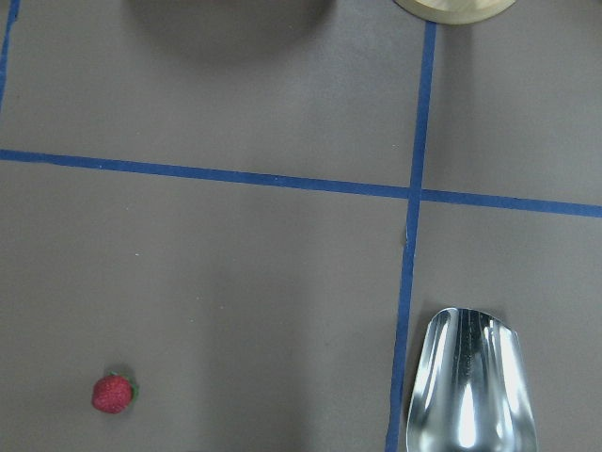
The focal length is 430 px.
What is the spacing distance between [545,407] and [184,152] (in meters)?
0.382

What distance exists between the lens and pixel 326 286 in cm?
38.1

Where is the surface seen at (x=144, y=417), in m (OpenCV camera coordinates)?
(-0.138, 0.169, 0.381)

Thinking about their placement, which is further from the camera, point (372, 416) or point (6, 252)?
point (6, 252)

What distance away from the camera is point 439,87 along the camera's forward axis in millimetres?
390

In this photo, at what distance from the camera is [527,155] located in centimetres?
37.9

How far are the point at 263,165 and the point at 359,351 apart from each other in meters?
0.185

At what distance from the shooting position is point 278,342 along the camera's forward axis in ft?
1.246

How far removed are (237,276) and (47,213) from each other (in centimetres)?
18.8

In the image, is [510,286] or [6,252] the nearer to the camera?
[510,286]

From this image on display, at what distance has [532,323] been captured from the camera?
36.8 centimetres

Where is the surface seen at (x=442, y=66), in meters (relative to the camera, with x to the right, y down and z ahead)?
(0.126, -0.142, 0.391)

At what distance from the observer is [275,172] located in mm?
393

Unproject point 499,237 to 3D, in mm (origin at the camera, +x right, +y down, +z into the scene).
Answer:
(170, 11, 375)

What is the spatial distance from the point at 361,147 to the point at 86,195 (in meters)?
0.257

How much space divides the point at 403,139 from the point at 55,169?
322 mm

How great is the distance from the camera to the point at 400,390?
1.213ft

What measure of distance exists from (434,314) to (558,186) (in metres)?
0.154

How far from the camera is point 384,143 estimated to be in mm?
388

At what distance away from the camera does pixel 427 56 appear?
0.393 meters
